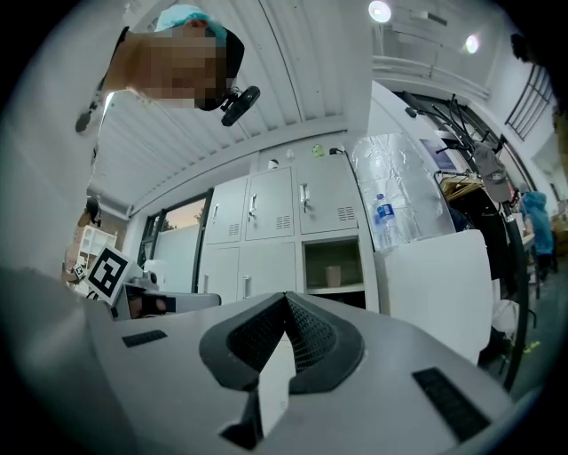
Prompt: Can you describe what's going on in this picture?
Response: This is a wide, fisheye view of a bright indoor room, with a gripper's dark jaws at the bottom centre. Pale metal storage units stand in the middle, and a person with a blurred face leans in at the upper left. On the right are a bottle, a white surface and a more cluttered area with someone in blue.

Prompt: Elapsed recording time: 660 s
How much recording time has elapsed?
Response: 660 s

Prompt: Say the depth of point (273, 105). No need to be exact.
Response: 46 in

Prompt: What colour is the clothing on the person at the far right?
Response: The clothing is blue.

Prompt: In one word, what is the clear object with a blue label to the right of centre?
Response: Bottle

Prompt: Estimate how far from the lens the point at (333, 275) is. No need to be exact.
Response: 23 in

